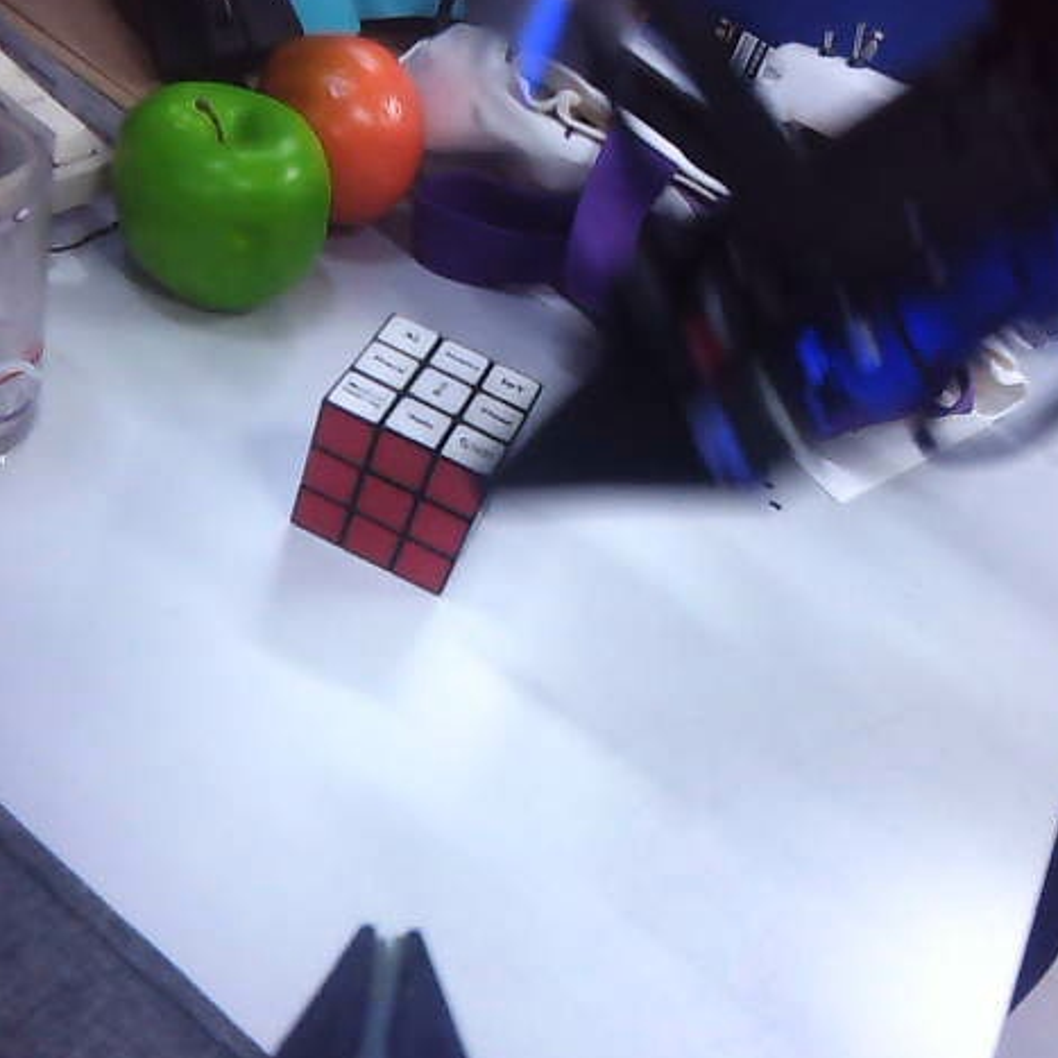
Q1. Of the apple at (220, 168) and the cube at (420, 417), which is a longer way from the camera? Use a full sentence.
A1. When the apple at (220, 168) and the cube at (420, 417) are compared by camera distance, the farther is the apple.

Q2. In the real world, how wide is the apple at (220, 168)? Answer in cm. Round it. Tell me briefly.
A2. Edge to edge, the apple at (220, 168) spans 7 cm.

Q3. How far from the cube at (420, 417) is the apple at (220, 168)? Answer in cm. Round it. Use a full sentence.
A3. A straight line from the apple at (220, 168) to the cube at (420, 417) would be 13 cm long.

